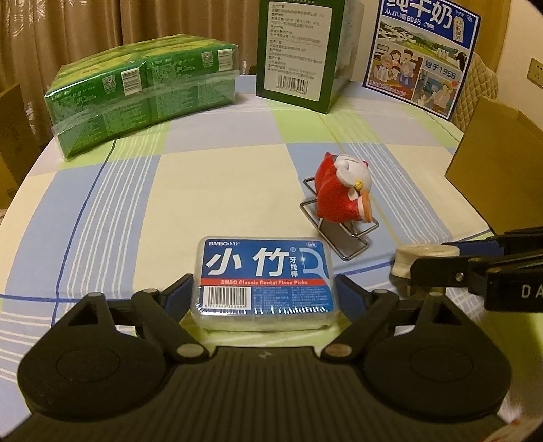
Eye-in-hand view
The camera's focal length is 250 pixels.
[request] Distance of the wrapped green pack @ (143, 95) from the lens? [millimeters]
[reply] 268 millimeters.
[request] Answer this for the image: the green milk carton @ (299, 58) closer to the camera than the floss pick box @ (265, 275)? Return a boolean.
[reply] False
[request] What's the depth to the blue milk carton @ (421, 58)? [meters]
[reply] 0.389 meters.
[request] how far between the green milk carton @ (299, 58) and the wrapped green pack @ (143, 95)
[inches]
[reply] 8.9 inches.
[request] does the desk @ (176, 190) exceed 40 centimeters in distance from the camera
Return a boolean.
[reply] False
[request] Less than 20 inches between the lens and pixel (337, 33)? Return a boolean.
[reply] True
